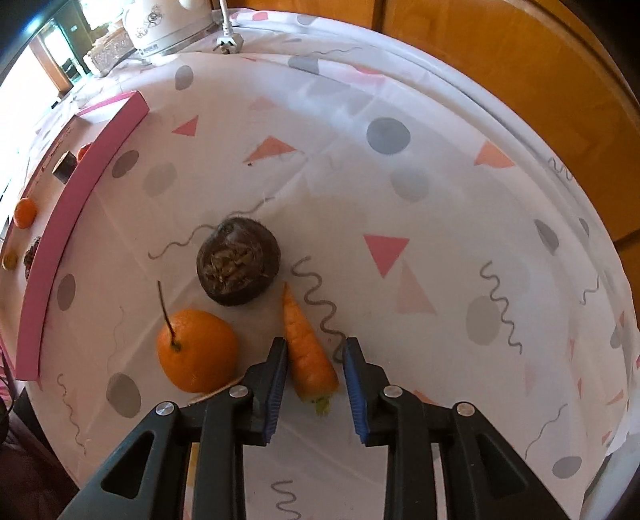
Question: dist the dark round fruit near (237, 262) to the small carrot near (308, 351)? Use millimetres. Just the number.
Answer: 53

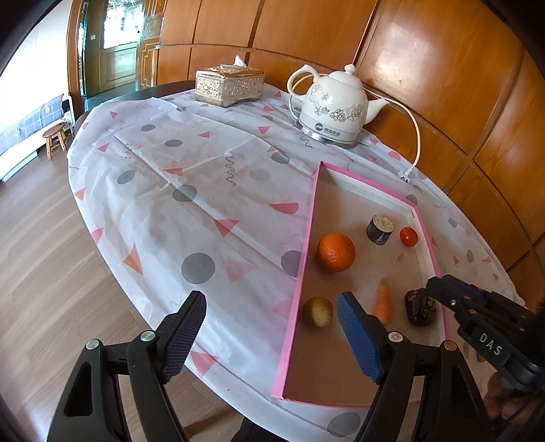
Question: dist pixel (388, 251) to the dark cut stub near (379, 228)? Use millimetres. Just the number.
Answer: 39

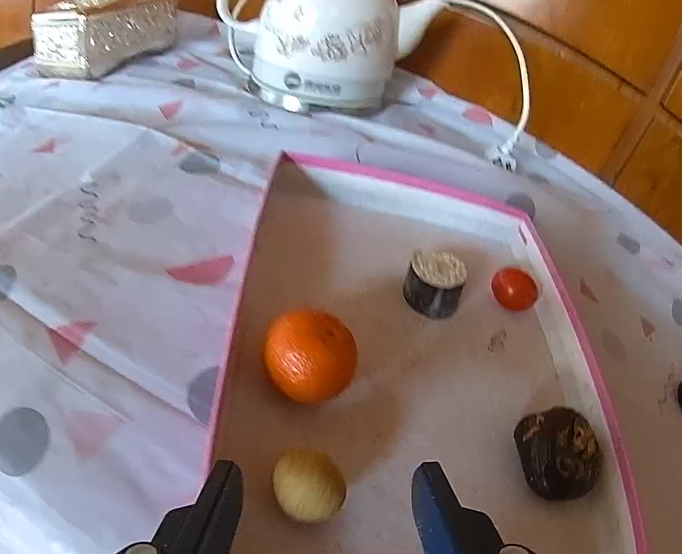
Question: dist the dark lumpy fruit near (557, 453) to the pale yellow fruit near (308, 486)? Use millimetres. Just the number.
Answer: 115

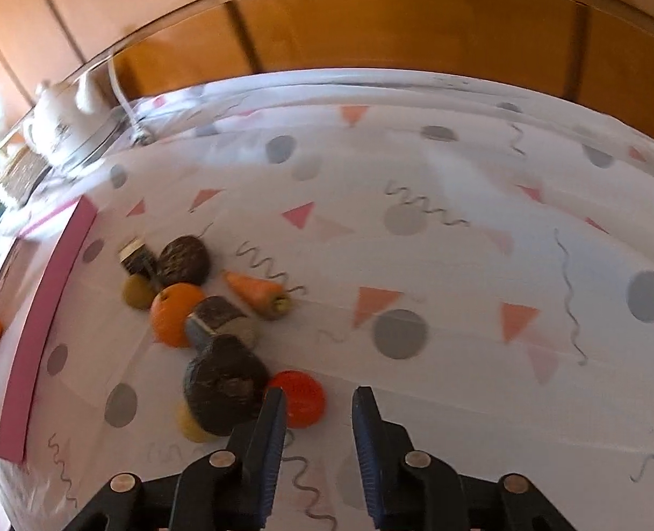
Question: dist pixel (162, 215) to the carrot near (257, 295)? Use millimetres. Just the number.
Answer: 166

